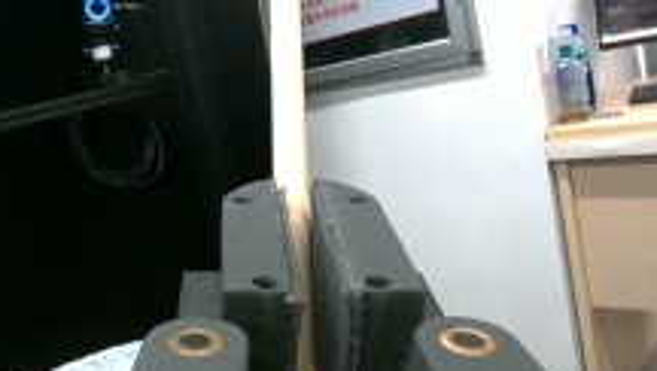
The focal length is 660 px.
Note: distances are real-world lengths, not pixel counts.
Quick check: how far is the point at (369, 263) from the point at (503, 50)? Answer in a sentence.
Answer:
Going straight from the point at (369, 263) to the point at (503, 50) covers 4.9 ft.
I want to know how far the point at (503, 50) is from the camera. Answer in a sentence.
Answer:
The estimated depth of the point at (503, 50) from the camera is 4.9 ft.
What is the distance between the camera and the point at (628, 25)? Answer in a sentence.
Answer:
The camera sees the point at (628, 25) at a depth of 5.7 ft.
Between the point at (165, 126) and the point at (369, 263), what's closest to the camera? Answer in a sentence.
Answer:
Comparing the point at (165, 126) with the point at (369, 263), the nearer to the camera is the point at (369, 263).
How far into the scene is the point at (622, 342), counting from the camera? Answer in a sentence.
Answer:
Relative to the camera, the point at (622, 342) sits at a depth of 5.8 ft.
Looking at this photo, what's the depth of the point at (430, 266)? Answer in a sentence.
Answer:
The picture puts the point at (430, 266) at a depth of 5.8 ft.
